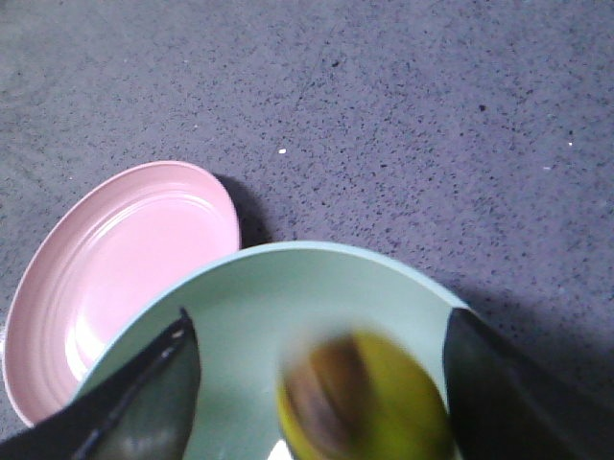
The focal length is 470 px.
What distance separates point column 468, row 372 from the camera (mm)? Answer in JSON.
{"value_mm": 94}
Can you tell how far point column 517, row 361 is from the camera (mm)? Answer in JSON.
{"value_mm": 86}
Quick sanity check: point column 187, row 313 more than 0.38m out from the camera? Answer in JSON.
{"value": false}
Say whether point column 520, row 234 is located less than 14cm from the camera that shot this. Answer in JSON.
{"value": false}
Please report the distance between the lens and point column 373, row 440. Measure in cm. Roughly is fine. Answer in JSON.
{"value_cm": 11}
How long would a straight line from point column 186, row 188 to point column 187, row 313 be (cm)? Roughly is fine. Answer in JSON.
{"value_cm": 17}
